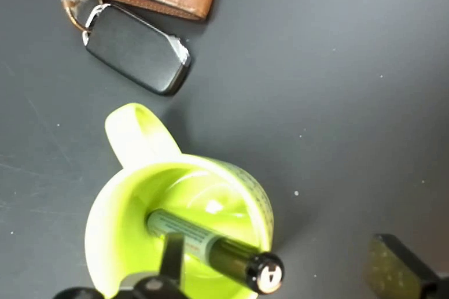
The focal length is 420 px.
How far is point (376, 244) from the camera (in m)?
0.156
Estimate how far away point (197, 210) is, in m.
0.281
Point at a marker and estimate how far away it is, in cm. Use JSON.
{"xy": [238, 262], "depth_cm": 18.4}
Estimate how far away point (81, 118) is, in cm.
29.9
